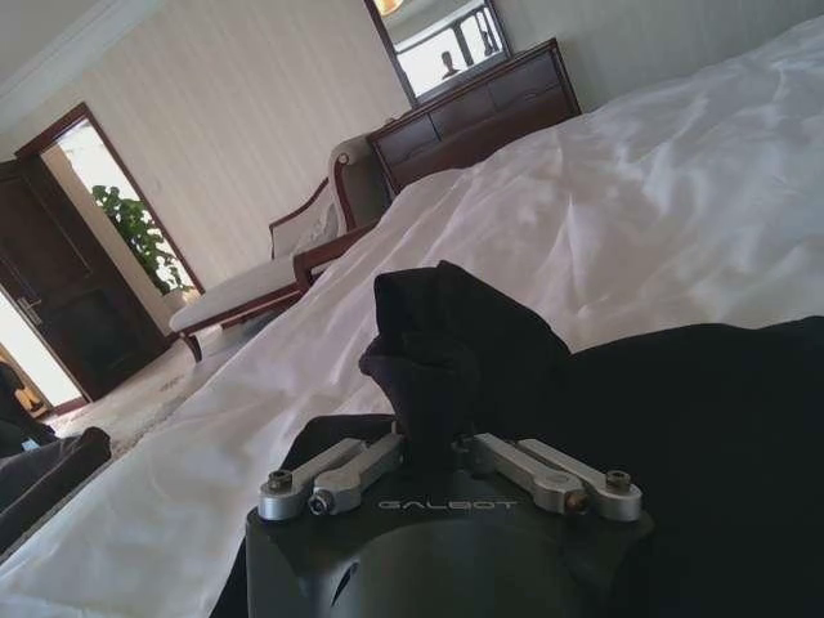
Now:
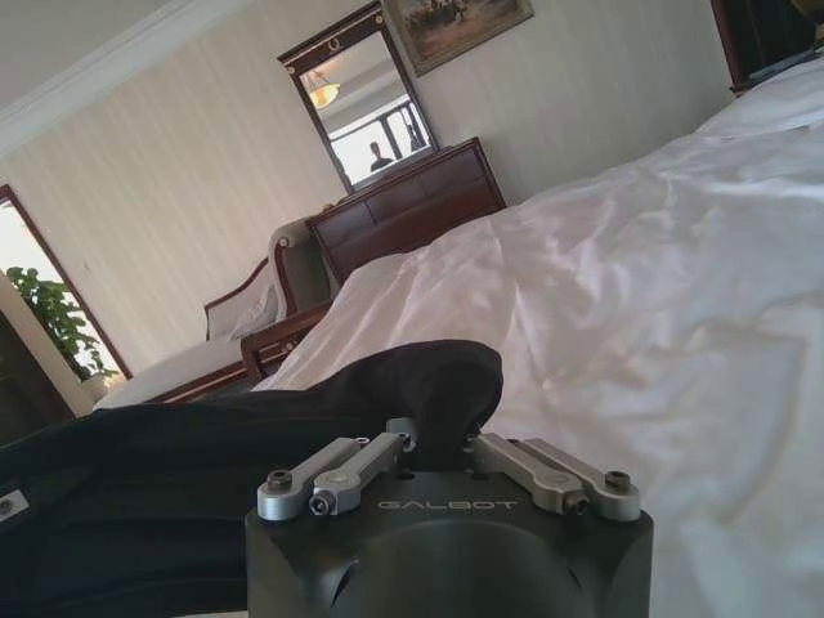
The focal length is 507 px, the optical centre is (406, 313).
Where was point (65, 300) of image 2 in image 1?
[144, 218]
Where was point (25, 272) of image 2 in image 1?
[108, 190]
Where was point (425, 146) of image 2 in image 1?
[497, 52]
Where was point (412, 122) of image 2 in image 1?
[487, 28]
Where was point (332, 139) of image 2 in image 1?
[399, 51]
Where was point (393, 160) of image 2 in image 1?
[463, 69]
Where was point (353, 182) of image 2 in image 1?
[418, 94]
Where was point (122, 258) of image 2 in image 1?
[191, 176]
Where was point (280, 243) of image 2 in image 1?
[339, 160]
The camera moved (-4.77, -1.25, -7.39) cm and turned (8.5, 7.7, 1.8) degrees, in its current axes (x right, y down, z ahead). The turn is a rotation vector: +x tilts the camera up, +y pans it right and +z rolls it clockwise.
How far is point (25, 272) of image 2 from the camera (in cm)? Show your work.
Same point in image 1: (108, 190)
Lens distortion: small
Without the rotation = (108, 190) rotated by (-8.5, -7.7, -1.8) degrees = (14, 271)
Disparity in x = 14 − 25 = -11 px
Pixels from centre = 14 − 406 = -392 px
Depth = (focal length × move right − pixels from centre × move ahead) ÷ disparity = (507 × (-4.77) − (-392) × (-7.39)) ÷ (-11) = (-2418.39 − 2896.88) ÷ (-11) = -5315.27 ÷ (-11) = 483.2 cm
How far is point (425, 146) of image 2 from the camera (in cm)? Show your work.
Same point in image 1: (497, 52)
Lens distortion: small
Without the rotation = (497, 52) rotated by (-8.5, -7.7, -1.8) degrees = (418, 142)
Disparity in x = 418 − 425 = -7 px, too small to triangulate
Estimated depth ≈ 334.7 cm
